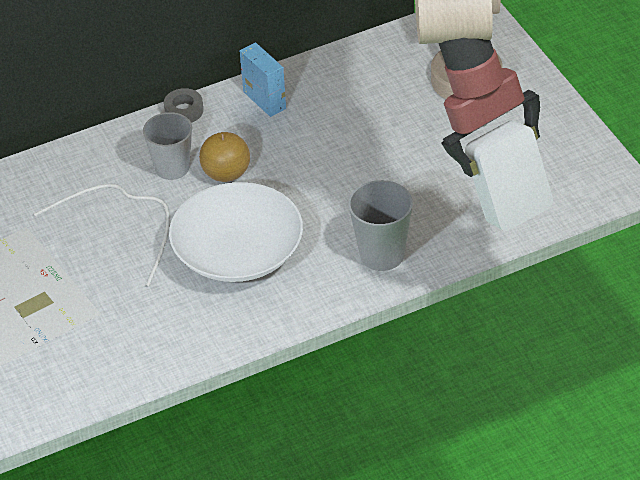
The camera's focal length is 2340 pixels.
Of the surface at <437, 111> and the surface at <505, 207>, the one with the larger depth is the surface at <437, 111>.
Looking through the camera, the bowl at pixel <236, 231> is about 11 feet away.
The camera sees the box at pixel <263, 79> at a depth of 11 feet.
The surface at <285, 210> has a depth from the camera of 11 feet.
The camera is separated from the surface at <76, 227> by 11 feet.
